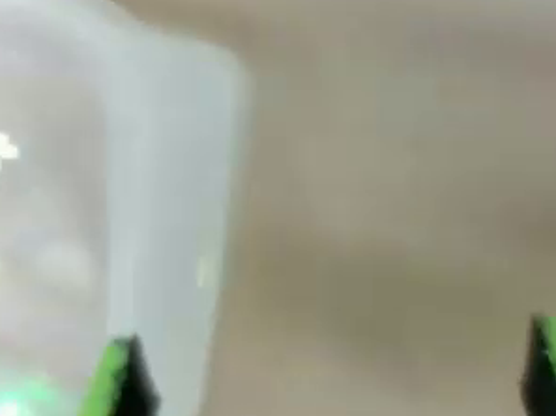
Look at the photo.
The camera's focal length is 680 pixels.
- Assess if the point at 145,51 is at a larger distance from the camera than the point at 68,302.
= No
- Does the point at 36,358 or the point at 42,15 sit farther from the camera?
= point at 36,358
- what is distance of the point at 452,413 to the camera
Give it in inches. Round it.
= 10
